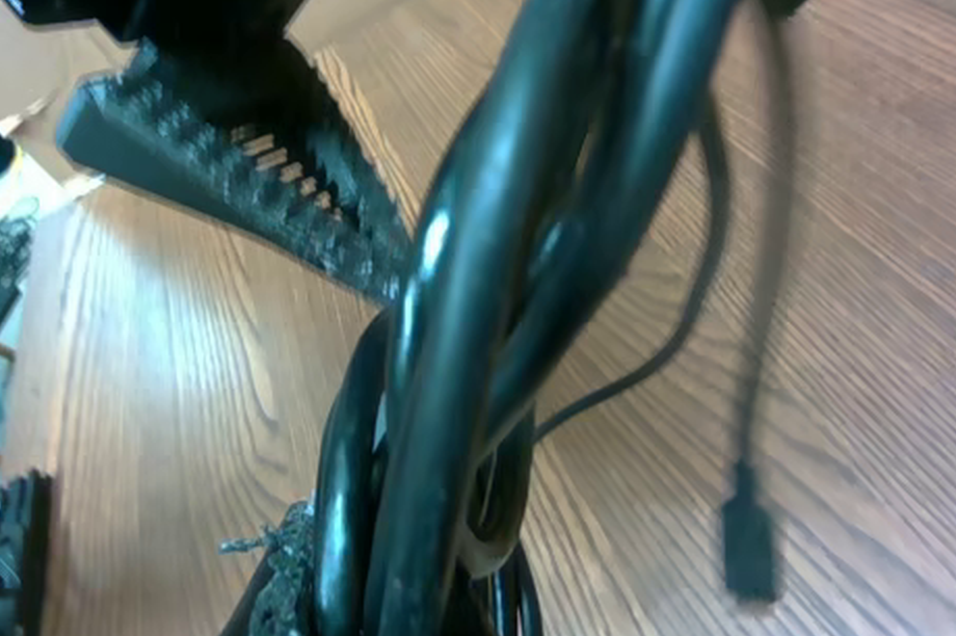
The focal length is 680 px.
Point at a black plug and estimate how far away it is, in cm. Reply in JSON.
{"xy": [747, 518], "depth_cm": 32.9}
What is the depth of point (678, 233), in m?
0.443
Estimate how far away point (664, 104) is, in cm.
6.4
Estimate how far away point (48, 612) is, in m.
0.470
